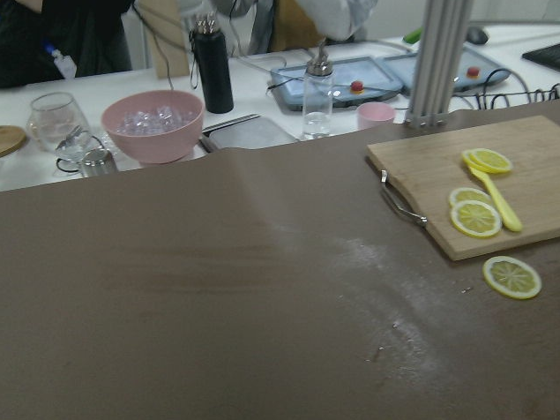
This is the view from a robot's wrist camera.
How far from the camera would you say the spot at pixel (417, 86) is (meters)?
0.660 m
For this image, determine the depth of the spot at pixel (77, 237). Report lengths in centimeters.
52.6 cm
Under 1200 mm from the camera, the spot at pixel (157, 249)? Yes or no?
Yes
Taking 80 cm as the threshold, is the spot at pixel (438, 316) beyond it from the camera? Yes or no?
No
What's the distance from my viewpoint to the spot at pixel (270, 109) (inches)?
39.2 in
